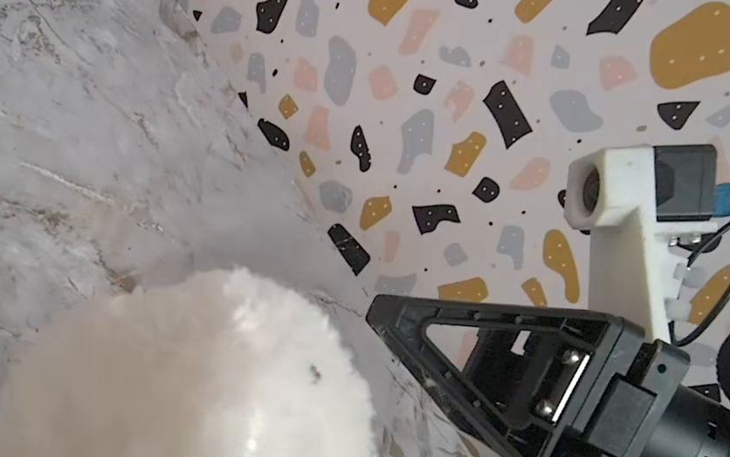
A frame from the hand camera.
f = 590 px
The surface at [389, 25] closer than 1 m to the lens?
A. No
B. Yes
B. Yes
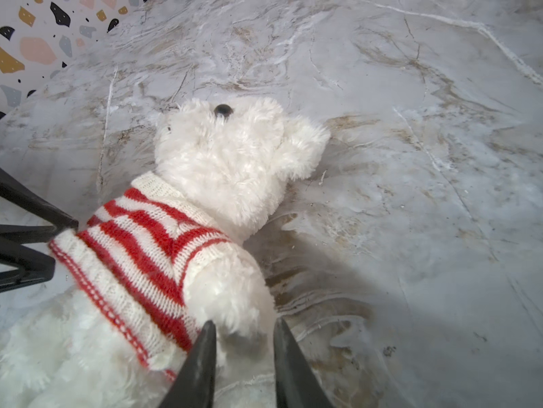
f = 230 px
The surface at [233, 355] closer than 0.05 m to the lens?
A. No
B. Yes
A. No
